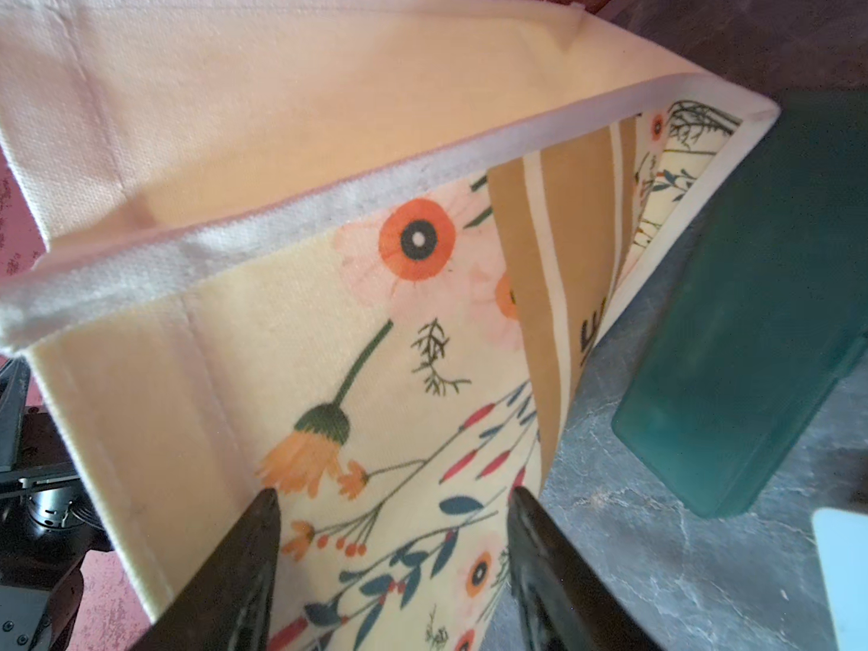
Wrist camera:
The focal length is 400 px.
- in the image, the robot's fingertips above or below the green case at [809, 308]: Below.
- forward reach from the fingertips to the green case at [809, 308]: 3.5 in.
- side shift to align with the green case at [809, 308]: 7.2 in to the right.
